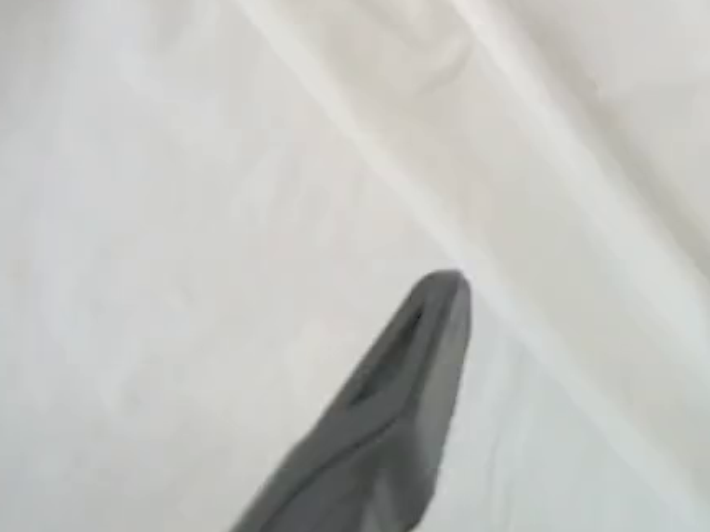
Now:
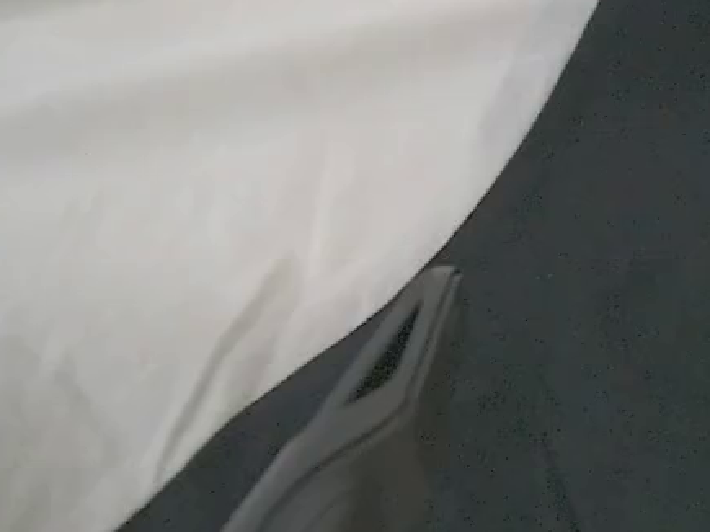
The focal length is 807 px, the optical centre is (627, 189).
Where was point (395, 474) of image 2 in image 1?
on the gripper
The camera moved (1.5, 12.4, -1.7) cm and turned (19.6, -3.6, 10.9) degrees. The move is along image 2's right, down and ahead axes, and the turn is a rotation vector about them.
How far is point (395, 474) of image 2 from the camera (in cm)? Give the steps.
Match in image 1: it moves with the camera, so can't triangulate
Depth by eye ≈ 8.1 cm
